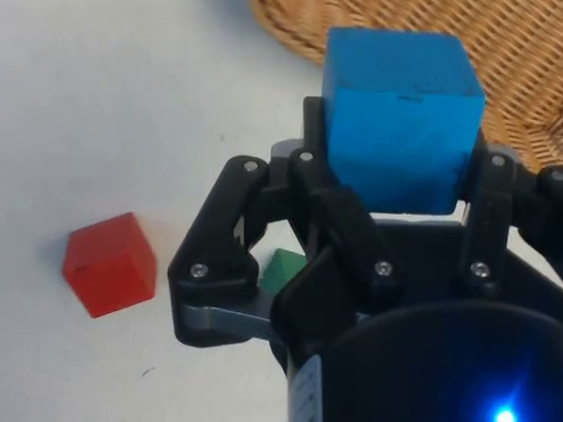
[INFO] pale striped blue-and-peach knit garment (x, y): not in view
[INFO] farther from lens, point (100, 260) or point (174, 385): point (174, 385)
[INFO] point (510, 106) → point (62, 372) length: 439 mm
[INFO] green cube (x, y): (282, 271)
